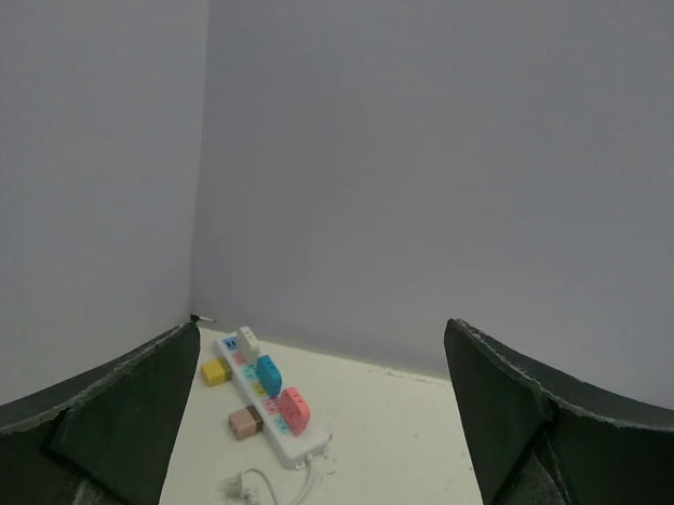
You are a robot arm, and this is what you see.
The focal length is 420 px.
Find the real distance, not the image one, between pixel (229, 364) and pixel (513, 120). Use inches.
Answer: 26.1 in
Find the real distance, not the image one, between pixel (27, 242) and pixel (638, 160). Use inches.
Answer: 34.1 in
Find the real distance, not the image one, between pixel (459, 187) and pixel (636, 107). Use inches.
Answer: 11.8 in
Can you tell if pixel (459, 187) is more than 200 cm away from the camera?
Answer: no
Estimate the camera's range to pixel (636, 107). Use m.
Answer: 0.660 m
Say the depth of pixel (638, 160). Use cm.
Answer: 69.7 cm
